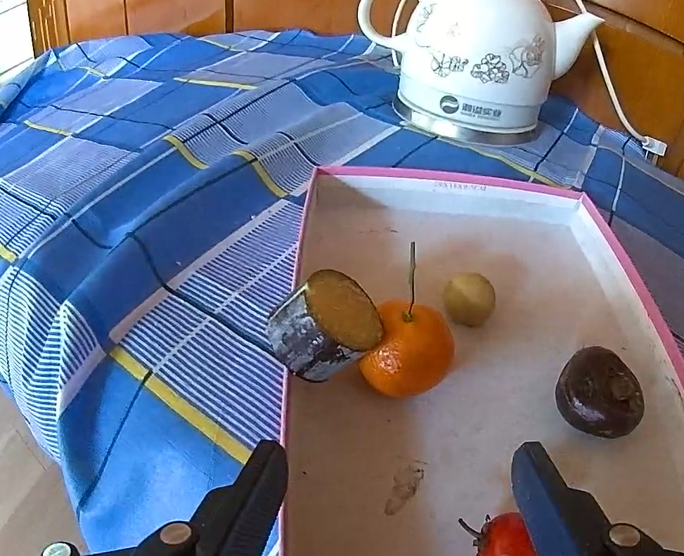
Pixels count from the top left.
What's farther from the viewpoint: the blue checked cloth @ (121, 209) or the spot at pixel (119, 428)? The blue checked cloth @ (121, 209)
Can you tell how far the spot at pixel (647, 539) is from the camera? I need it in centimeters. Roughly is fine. 6 centimeters
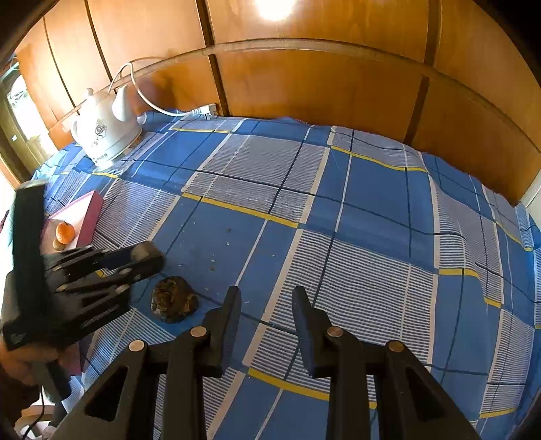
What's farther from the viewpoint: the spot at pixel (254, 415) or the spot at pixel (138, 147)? The spot at pixel (138, 147)
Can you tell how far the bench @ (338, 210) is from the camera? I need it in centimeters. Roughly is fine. 23 centimeters
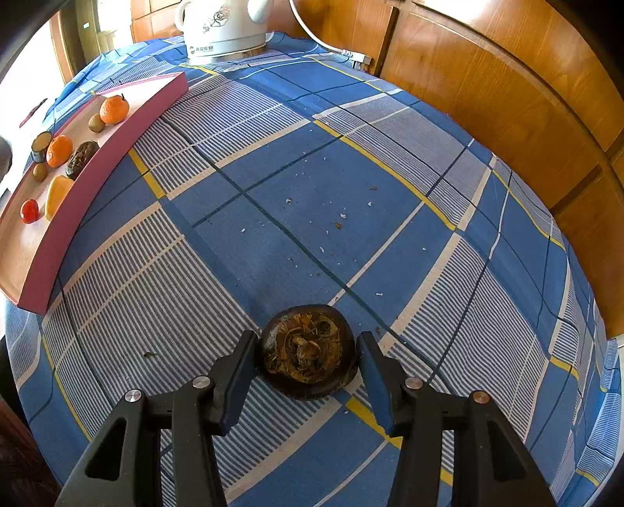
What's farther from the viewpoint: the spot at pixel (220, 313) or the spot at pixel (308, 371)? The spot at pixel (220, 313)
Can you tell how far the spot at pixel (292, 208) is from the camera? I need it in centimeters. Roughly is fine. 16 centimeters
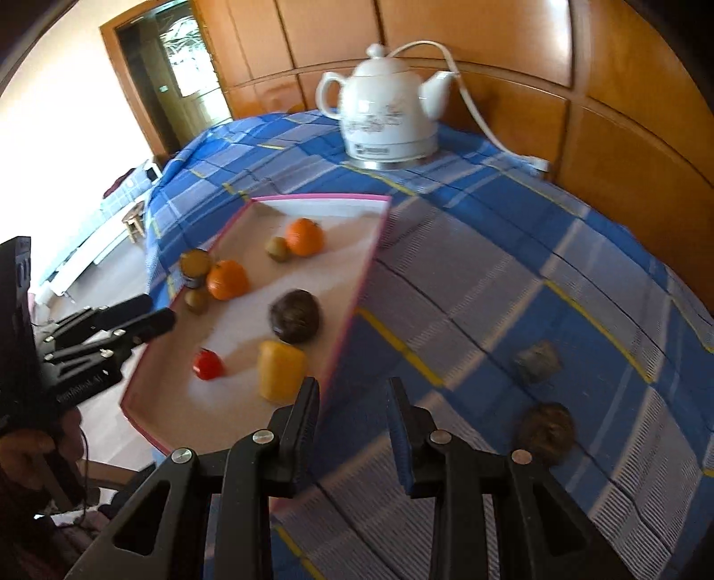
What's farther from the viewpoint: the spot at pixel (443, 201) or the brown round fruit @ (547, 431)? The spot at pixel (443, 201)
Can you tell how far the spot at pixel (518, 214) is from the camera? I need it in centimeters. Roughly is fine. 27 centimeters
